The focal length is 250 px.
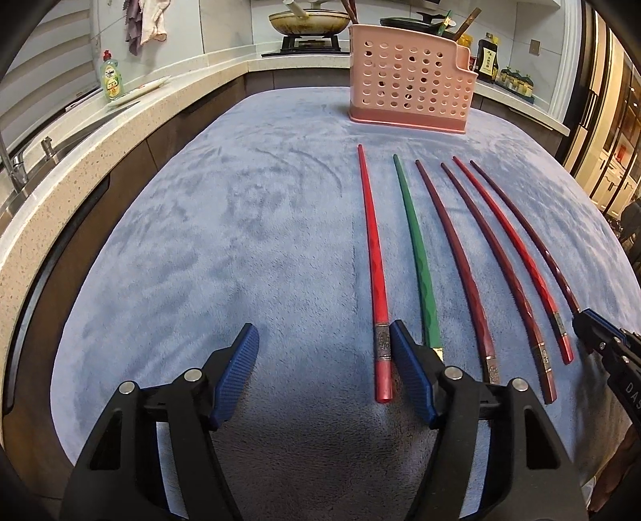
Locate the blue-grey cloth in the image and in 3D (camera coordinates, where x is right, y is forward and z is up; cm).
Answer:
[240, 240], at (-5.5, 16.2, 1.3)

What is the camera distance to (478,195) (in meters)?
0.196

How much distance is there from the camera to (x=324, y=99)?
381 mm

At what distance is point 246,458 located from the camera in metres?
0.081

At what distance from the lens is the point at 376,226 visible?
0.167 metres

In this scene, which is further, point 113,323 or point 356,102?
point 356,102

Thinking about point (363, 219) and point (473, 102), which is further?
point (473, 102)

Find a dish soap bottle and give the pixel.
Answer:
(112,80)

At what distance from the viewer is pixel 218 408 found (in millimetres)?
63

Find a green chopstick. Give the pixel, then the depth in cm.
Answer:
[416,248], 15.3 cm

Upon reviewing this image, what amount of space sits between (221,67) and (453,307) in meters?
0.723

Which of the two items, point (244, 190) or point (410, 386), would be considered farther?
point (244, 190)

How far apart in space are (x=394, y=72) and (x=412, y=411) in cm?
34.7

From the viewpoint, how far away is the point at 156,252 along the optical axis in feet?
0.515

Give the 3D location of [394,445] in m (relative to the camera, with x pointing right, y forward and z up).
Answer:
(0.033, 0.084, -0.083)

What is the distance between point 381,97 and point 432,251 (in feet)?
0.790

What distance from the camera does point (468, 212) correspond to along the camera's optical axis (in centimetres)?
18.0

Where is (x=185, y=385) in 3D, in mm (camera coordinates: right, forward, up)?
(-46, 66, -43)

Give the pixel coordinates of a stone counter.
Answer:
[79, 168]

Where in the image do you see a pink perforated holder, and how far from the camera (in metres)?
(408,76), 0.240 metres

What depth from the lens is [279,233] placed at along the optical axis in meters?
0.166

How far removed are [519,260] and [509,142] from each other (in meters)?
0.328
